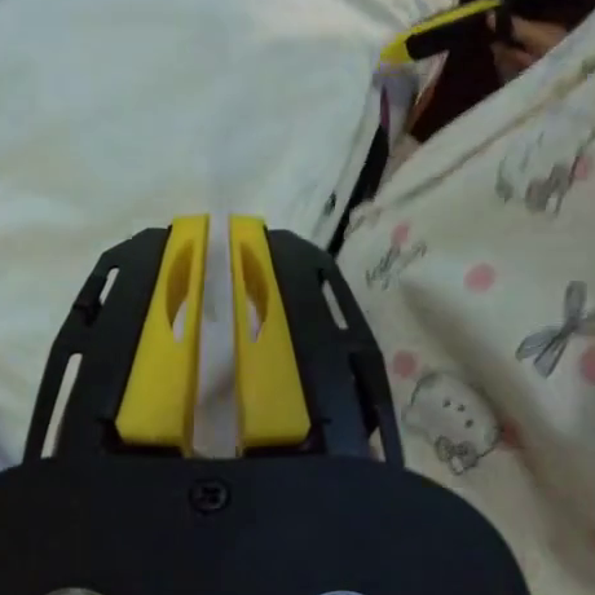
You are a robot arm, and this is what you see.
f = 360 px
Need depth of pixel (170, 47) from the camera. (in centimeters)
31.8 centimeters

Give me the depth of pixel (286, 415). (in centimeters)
7.2 centimeters

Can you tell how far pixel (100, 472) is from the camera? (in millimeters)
51 millimeters

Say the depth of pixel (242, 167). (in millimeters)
345 millimeters

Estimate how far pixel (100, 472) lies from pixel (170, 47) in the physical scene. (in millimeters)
419 millimeters

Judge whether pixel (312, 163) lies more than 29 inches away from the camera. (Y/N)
N

